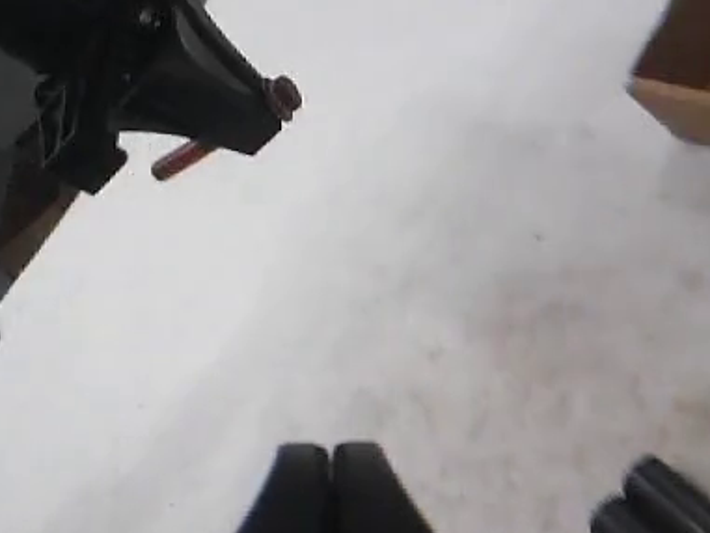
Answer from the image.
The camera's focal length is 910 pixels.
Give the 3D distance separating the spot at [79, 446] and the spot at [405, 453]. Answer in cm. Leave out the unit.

27.2

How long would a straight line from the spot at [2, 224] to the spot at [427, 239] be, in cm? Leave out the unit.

203.9

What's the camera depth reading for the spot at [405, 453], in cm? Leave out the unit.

41.0

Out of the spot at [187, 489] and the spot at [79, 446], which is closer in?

spot at [187, 489]

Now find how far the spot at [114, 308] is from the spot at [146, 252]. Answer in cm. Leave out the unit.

4.6

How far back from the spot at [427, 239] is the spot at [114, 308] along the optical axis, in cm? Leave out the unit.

18.3

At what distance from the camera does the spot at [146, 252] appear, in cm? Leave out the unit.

65.8

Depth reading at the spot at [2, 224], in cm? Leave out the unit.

228.2

